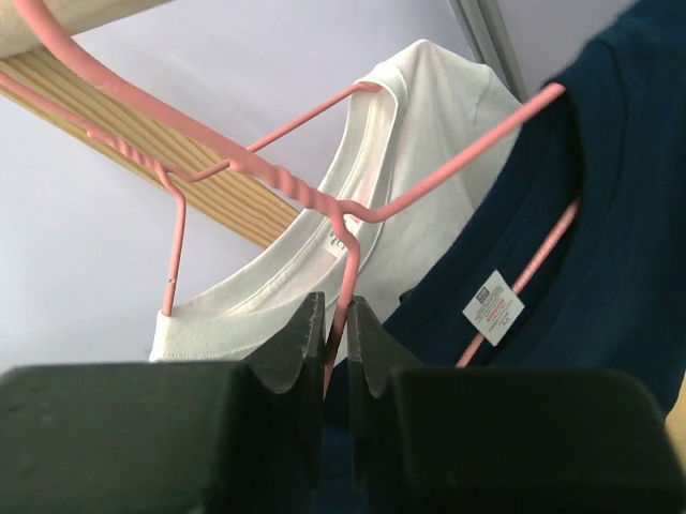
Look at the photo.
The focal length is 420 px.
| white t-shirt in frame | yes |
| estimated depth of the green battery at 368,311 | not in the image |
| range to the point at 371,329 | 11 cm |
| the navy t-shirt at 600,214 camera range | 19 cm |
